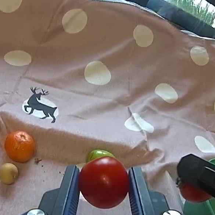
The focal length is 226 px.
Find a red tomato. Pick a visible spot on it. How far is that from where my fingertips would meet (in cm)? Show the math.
Where the fingertips would meet: pixel (106, 175), depth ≈ 13.1 cm
Red tomato: pixel (104, 183), depth ≈ 11.1 cm
Ahead = object depth − fingertip depth = 11.1 − 13.1 = -2.0 cm
Right of the fingertips ≈ -0.1 cm
Down from the fingertips ≈ -0.1 cm
Total distance = √(ahead² + right² + down²) = √((-2.0)² + (-0.1)² + (-0.1)²) = 2.0 cm
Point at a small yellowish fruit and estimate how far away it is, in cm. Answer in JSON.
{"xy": [9, 173], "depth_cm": 24.9}
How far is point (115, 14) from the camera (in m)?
0.579
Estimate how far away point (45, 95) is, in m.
0.428
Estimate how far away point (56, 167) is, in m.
0.313
